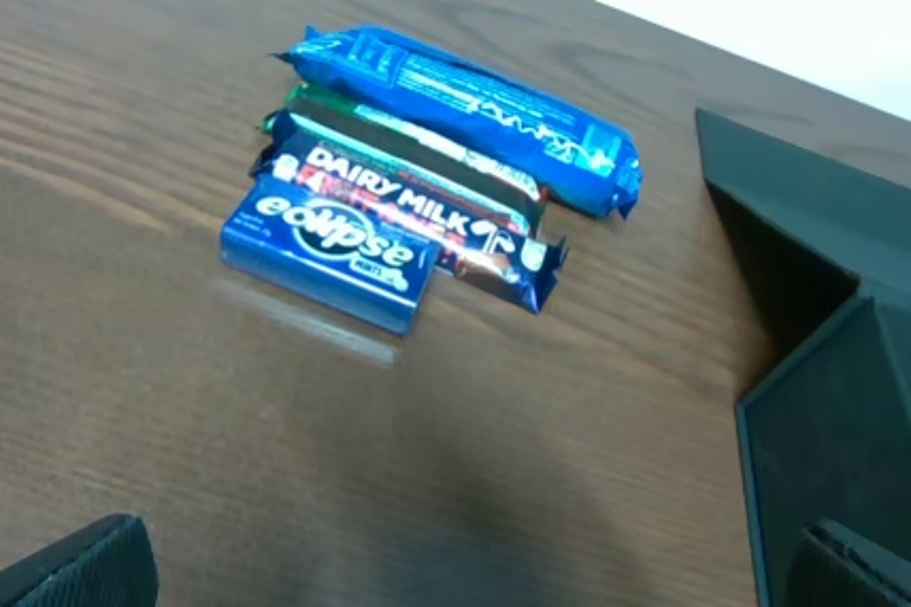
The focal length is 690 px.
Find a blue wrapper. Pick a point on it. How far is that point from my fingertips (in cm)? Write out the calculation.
Where the fingertips would meet: at (457, 553), depth ~ 9.5 cm
Blue wrapper: at (311, 243), depth ~ 26.2 cm
Forward = object depth - fingertip depth = 26.2 - 9.5 = 16.7 cm
Right of the fingertips ~ -5.7 cm
Down from the fingertips ~ -5.8 cm
Distance = sqrt(forward**2 + right**2 + down**2) = sqrt(16.7**2 + (-5.7)**2 + (-5.8)**2) = 18.6 cm
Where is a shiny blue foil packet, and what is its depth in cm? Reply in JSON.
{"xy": [401, 75], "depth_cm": 32.2}
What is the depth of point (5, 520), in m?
0.19
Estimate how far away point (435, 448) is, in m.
0.25
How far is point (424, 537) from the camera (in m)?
0.23
